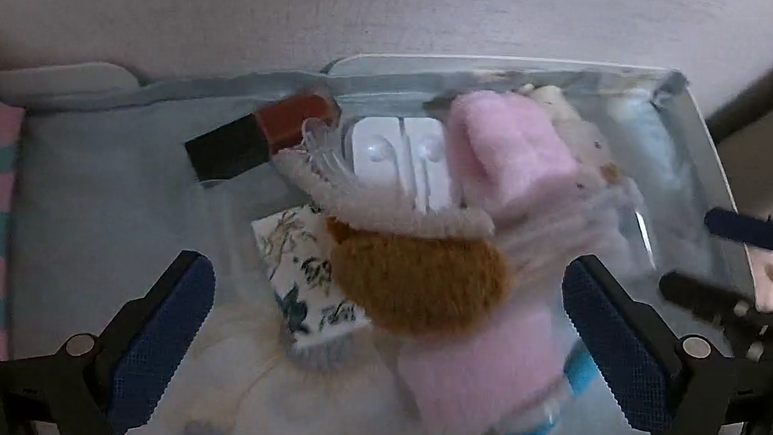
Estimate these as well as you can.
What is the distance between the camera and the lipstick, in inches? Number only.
7.4
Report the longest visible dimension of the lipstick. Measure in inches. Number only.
2.9
